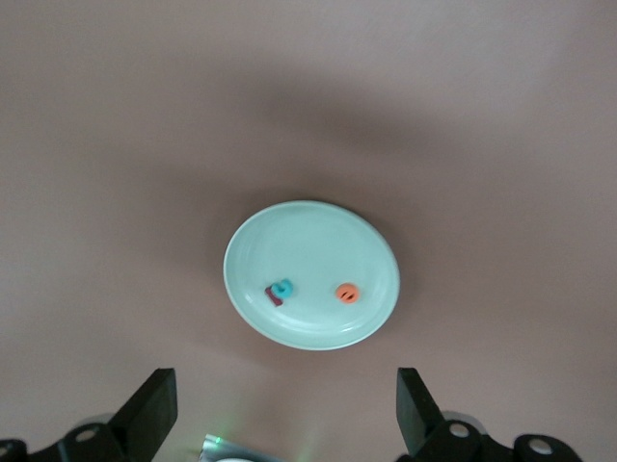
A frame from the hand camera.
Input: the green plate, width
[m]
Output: 0.197 m
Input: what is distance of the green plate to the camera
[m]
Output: 0.422 m
